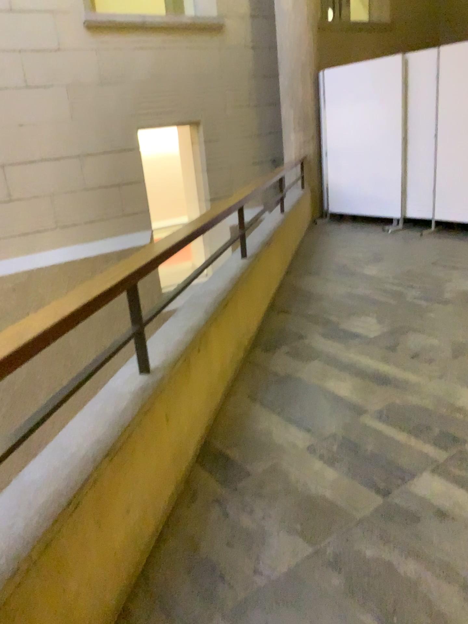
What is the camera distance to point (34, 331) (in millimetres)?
1318

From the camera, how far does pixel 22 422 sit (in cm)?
130

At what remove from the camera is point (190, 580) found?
1.68 m

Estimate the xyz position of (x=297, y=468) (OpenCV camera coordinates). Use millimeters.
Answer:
(270, 682, 2176)

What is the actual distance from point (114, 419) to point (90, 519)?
1.21ft

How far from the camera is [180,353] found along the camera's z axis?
87.0 inches

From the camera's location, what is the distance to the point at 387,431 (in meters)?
2.36

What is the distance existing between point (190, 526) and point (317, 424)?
2.73ft

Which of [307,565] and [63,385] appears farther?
[307,565]

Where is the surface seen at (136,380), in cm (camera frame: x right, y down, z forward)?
(-37, 29, 201)

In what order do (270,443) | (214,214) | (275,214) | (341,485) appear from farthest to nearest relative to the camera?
(275,214)
(214,214)
(270,443)
(341,485)

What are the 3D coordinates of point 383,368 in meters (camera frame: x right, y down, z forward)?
(0.85, 0.36, 2.96)

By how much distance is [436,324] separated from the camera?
351 cm

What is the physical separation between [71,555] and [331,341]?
7.71ft

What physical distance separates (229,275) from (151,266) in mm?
1343

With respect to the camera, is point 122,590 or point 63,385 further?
point 122,590

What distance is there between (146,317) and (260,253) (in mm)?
1855

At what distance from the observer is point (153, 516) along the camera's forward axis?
183 cm

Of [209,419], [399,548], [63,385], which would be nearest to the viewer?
[63,385]

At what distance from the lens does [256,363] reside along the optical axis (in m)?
3.19

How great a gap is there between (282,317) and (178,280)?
45.7 inches

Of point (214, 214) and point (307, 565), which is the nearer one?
point (307, 565)

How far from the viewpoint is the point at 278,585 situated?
1.63 m
